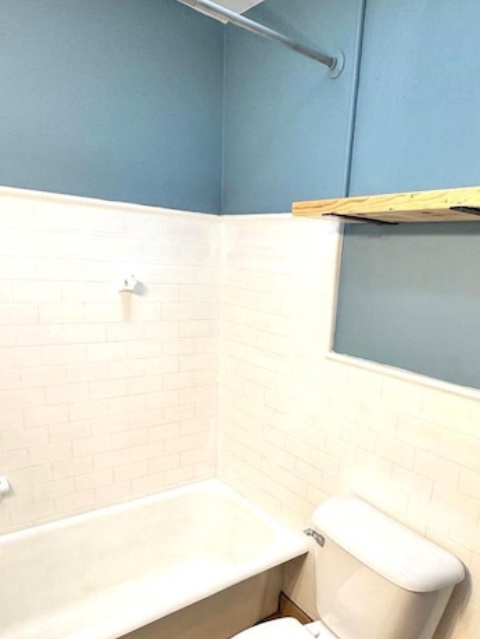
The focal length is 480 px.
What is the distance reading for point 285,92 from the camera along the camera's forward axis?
76.2 inches

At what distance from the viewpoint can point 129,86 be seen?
205 centimetres

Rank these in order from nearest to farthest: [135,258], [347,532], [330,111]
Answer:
1. [347,532]
2. [330,111]
3. [135,258]

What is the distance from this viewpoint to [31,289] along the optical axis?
6.30 feet

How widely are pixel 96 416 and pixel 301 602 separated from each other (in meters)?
1.17

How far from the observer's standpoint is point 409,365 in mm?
1431

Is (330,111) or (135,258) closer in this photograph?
(330,111)

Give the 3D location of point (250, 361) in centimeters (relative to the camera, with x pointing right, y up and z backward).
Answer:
(6, -20, -215)

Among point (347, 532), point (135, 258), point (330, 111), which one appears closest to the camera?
point (347, 532)

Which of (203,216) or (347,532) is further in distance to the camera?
(203,216)

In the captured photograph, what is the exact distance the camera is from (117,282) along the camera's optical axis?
2.08 meters

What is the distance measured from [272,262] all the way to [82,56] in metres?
0.96

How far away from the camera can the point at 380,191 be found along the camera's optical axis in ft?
5.08

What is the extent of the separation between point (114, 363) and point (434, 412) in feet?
4.42

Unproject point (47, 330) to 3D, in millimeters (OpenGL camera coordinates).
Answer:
(-711, -65, -1960)

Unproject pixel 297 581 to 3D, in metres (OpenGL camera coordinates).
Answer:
(0.24, -1.12, -1.87)

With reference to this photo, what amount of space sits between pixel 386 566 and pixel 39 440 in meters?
1.43

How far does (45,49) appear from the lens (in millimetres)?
1890

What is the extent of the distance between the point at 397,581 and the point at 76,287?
1564 millimetres

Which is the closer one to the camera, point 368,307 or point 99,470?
point 368,307

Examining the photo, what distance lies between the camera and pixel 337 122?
171cm

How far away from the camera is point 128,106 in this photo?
2.05m

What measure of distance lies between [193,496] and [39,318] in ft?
3.50
